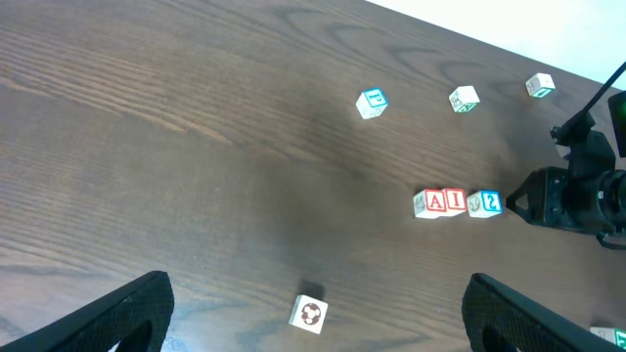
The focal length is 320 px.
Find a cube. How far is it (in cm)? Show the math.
Position in the image: (464, 97)
Edges: (458, 87), (469, 110)
Span in the image = √((469 − 458)² + (110 − 87)²) = 25 px
Actual span ≈ 4.1 cm
Distance from the camera = focal length × actual span / span in the image = 320 × 4.1 / 25 = 52.5 cm
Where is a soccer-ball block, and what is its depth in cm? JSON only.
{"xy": [540, 84], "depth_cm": 55.2}
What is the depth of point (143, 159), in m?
0.37
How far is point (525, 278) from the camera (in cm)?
43.3
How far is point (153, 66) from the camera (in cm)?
42.3
